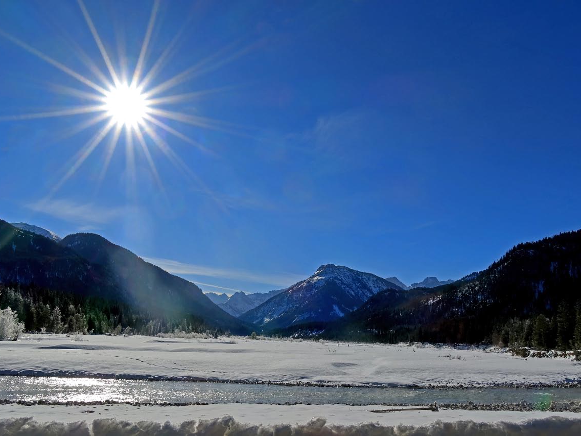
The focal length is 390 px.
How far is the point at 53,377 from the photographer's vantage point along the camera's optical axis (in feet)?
75.1

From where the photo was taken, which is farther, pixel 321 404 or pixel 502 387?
pixel 502 387

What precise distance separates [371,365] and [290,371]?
888cm

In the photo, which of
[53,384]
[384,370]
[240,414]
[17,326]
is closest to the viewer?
[240,414]

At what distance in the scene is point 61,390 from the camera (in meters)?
18.4

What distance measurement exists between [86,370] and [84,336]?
147 ft

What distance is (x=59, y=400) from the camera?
604 inches

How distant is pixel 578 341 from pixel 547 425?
219 ft

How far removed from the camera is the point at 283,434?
8.54m

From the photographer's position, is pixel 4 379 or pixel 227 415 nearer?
pixel 227 415

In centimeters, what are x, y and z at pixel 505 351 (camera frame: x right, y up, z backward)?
(4347, -2712, -7933)

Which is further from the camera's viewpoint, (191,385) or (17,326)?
(17,326)

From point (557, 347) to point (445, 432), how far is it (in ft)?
259

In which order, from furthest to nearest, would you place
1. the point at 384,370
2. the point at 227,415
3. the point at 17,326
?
the point at 17,326 → the point at 384,370 → the point at 227,415

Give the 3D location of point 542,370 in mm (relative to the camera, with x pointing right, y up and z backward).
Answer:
(22304, -13527, -34699)

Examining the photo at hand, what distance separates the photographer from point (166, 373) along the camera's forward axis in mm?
25494

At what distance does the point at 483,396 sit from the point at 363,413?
1465cm

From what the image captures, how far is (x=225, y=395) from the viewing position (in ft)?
63.5

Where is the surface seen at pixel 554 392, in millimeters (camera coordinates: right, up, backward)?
(16853, -11171, -25057)

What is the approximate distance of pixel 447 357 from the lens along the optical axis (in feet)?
161

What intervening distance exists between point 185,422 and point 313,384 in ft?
56.4

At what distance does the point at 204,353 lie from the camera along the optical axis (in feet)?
127

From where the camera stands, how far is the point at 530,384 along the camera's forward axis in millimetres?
28453
